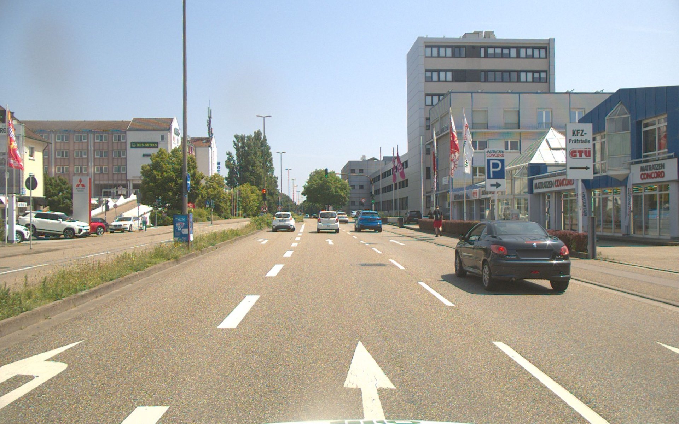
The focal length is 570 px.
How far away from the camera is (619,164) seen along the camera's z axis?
29.0 metres

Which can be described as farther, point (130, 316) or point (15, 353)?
point (130, 316)

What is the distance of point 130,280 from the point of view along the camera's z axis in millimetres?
11712

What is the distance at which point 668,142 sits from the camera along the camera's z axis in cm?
2552

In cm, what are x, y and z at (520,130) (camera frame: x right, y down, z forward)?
(1958, -830, 6362)

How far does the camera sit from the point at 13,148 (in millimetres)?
29895

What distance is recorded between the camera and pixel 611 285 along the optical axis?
39.5 ft

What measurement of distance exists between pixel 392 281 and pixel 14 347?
7.86m

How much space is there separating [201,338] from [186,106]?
44.6ft

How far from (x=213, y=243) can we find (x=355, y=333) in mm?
16384

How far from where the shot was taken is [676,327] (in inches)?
310

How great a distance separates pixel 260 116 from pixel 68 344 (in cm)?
4964

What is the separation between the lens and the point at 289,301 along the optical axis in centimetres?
983

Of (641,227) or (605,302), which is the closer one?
(605,302)

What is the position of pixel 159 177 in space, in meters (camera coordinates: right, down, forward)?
(-25.60, -4.02, 78.72)

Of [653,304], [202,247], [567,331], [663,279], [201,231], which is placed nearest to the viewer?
[567,331]

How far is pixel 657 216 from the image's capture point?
1061 inches

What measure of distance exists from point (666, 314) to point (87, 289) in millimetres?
9442

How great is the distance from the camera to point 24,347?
249 inches

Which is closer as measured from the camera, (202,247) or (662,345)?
(662,345)

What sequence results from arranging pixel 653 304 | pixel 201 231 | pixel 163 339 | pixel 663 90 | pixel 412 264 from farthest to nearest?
pixel 663 90
pixel 201 231
pixel 412 264
pixel 653 304
pixel 163 339

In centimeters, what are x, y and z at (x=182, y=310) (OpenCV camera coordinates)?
(-250, 149, 875)

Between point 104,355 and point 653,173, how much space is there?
26761mm
